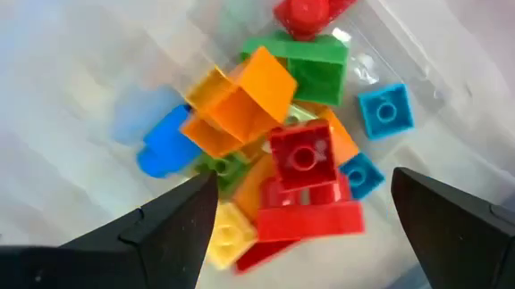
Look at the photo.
Does the TCP fall short of the red brick located at (304, 159) after 2 cm along its heading?
1: No
2: Yes
2
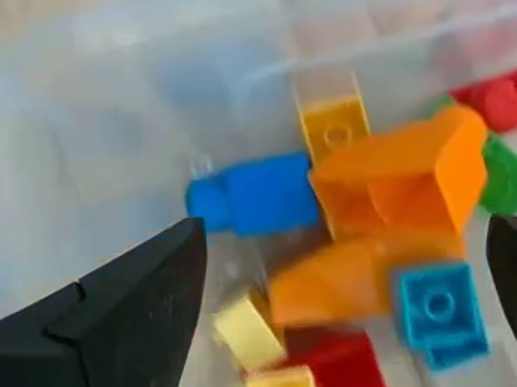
Does the TCP fall short of the bricks after 5.2 cm along its heading?
1: No
2: Yes
2
